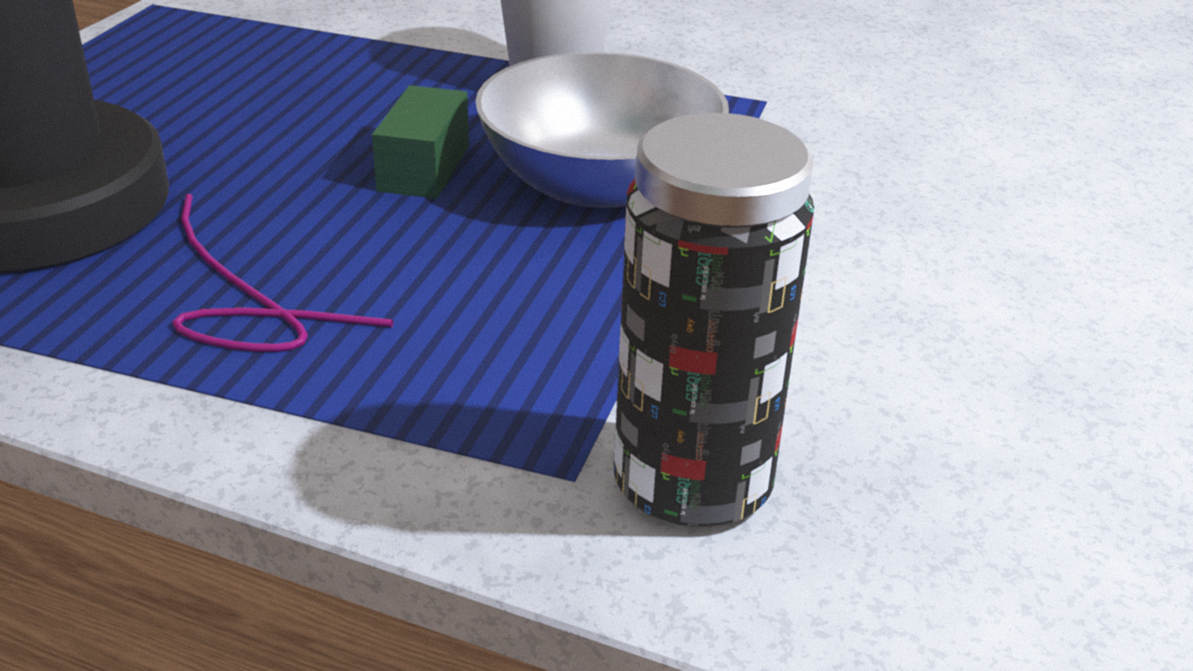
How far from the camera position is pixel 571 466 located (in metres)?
0.53

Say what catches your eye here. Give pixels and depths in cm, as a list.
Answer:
- jar (709, 314): 44.1 cm
- bowl (586, 118): 77.0 cm

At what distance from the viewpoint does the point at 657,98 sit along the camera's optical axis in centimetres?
76.3

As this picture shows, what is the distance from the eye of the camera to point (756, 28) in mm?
945

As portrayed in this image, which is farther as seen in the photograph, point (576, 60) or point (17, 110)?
point (576, 60)

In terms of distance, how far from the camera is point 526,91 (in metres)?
0.75

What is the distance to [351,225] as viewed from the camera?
27.15 inches

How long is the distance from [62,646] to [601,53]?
1093 millimetres

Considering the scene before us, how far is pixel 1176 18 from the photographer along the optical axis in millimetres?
988

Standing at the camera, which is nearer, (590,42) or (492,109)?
(492,109)

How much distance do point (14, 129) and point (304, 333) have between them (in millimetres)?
183

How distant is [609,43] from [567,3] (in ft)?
0.48

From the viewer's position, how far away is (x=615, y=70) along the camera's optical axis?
0.77 m

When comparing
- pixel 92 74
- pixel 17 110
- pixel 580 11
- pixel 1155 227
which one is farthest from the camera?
pixel 92 74

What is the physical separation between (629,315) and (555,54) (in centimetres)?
33.9

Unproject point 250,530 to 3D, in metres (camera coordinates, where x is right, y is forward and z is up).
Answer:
(-0.137, 0.505, -0.077)

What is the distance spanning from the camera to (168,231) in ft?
2.23

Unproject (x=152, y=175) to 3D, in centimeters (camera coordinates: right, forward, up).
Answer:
(-23.5, 67.6, 8.5)
